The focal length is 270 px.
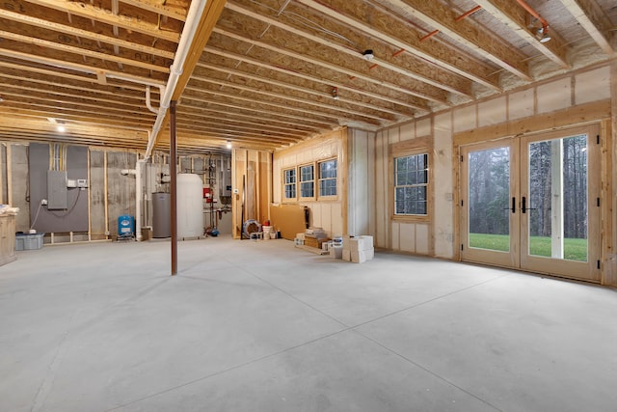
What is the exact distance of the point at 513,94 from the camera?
4.46m

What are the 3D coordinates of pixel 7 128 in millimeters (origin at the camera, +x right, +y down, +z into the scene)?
(-7072, -1810, 6367)

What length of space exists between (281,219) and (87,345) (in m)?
6.62

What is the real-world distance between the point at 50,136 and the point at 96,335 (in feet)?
25.0

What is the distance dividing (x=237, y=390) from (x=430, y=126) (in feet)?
18.6

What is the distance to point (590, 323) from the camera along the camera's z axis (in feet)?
8.23

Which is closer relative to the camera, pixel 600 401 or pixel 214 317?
pixel 600 401

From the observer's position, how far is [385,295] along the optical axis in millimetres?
3301

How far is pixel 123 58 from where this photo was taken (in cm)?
343

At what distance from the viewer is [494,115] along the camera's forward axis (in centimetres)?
470

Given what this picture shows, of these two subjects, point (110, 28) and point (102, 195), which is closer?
point (110, 28)

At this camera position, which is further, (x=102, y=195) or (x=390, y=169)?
(x=102, y=195)

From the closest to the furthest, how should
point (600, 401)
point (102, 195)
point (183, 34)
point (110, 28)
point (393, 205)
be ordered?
point (600, 401) < point (183, 34) < point (110, 28) < point (393, 205) < point (102, 195)

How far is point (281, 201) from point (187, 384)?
7.62 meters

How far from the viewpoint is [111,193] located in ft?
28.5

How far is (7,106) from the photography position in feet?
16.7

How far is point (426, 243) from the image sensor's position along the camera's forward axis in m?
5.73

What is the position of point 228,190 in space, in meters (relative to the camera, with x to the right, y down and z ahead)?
(-3.16, -0.60, 10.63)

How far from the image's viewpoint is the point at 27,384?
1698mm

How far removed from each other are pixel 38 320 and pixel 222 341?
1.99 meters

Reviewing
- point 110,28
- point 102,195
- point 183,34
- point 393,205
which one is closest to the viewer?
point 183,34

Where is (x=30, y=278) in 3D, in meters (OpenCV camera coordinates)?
(-4.33, 1.13, 4.22)

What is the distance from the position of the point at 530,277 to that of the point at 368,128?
4.33 meters
